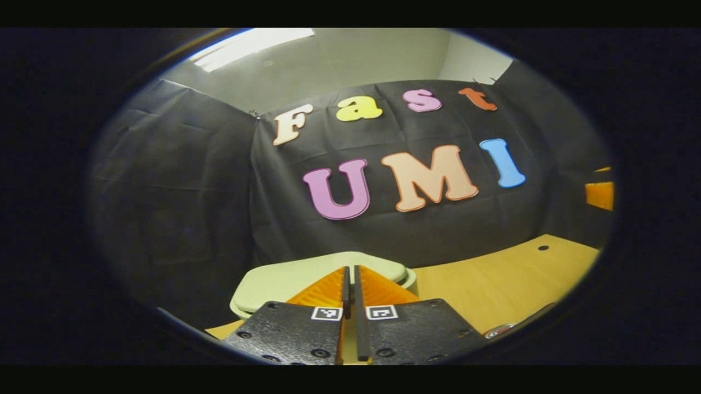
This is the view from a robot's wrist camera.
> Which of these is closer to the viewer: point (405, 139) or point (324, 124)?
point (405, 139)
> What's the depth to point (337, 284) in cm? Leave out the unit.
10.7
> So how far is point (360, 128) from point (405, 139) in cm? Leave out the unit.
22.9
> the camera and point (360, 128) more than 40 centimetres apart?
yes
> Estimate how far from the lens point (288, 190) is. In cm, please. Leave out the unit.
82.2
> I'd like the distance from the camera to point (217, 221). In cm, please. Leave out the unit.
59.2
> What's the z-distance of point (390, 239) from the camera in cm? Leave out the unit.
69.0
